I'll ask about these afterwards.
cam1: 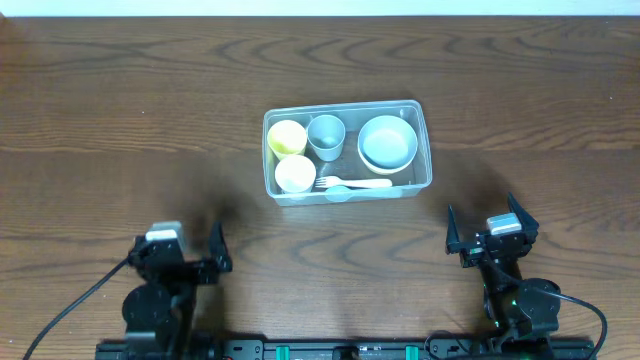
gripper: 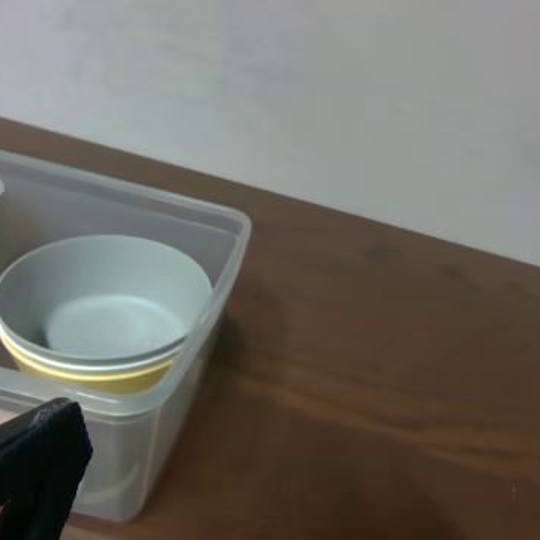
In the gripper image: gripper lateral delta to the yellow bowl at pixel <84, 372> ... left 113 mm
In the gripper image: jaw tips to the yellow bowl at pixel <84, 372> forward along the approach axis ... 123 mm
